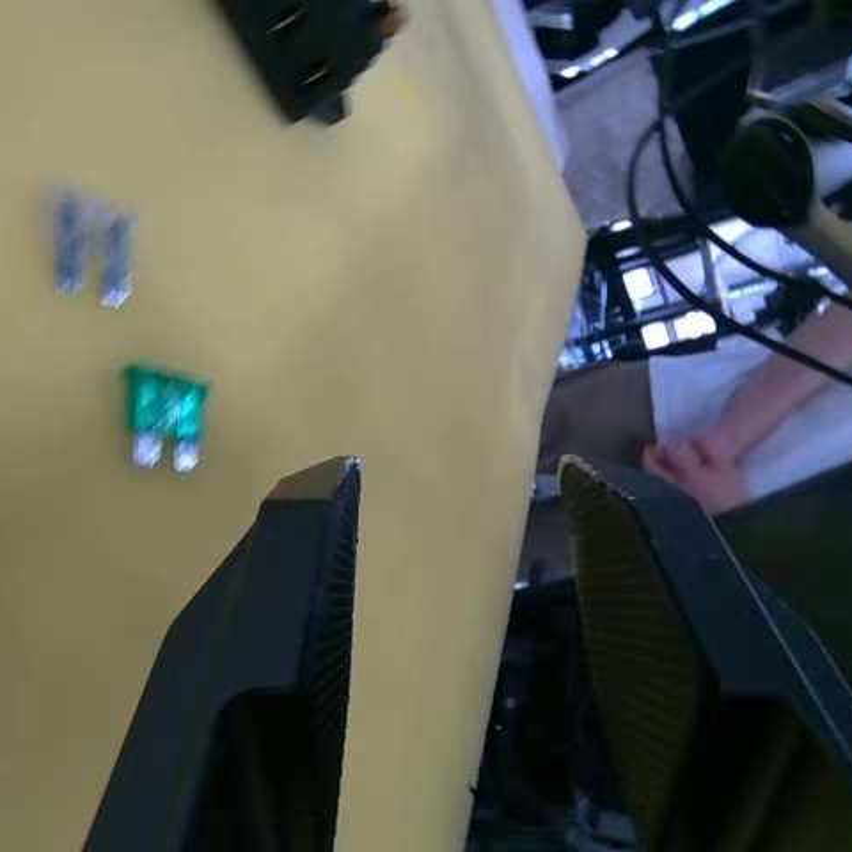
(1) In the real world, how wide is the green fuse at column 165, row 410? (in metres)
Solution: 0.016 m
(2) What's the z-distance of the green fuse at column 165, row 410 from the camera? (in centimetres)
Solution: 14.3 cm
